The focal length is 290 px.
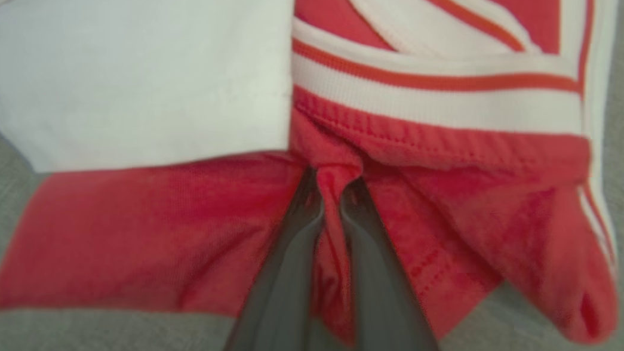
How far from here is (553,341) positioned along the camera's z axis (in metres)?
0.071

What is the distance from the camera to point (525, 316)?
72mm

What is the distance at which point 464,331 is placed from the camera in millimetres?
73

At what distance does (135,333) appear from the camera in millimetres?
76

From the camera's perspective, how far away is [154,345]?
0.076 metres
